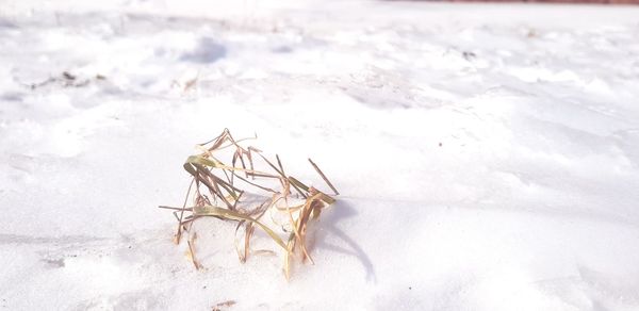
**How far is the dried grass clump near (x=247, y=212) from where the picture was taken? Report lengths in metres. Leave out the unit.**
0.803

